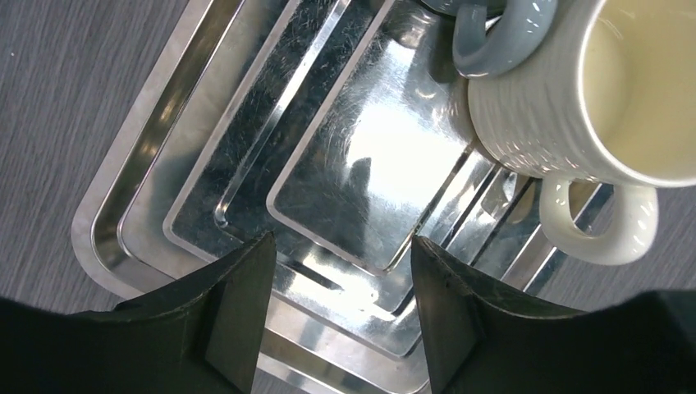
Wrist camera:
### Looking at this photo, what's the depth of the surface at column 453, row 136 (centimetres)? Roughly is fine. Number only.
21

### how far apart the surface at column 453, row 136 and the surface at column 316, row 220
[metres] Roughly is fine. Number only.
0.10

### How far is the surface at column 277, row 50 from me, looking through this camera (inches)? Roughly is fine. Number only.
8

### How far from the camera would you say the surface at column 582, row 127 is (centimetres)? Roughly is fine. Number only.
13

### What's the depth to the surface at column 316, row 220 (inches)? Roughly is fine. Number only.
8

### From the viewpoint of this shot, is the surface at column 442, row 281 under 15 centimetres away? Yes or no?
Yes

